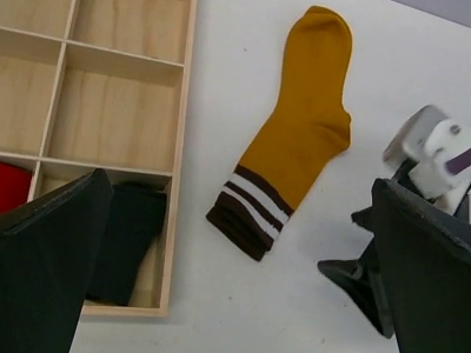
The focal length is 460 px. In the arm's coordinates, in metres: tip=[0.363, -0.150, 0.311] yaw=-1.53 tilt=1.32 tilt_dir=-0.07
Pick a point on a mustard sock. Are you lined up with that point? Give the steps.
Mustard sock: at (304, 133)
Spot straight below the gripper: (124, 272)
Offset right in the picture ≈ 0.179 m
Offset up in the picture ≈ 0.160 m
Picture right, in the arm's axes = (cos(yaw), sin(yaw)) = (cos(-1.53), sin(-1.53)) = (0.041, -0.999)
Picture up, in the arm's axes = (-sin(yaw), cos(yaw)) = (0.999, 0.041)
Move = offset right · picture right + offset up · picture up = 0.179 · (0.041, -0.999) + 0.160 · (0.999, 0.041) = (0.167, -0.172) m
Target = tip + move = (0.363, -0.150) + (0.167, -0.172) = (0.530, -0.322) m
Distance to move = √(0.167² + (-0.172)²) = 0.240 m
Lined up (within 0.02 m)? 0.240 ≥ 0.02, so no
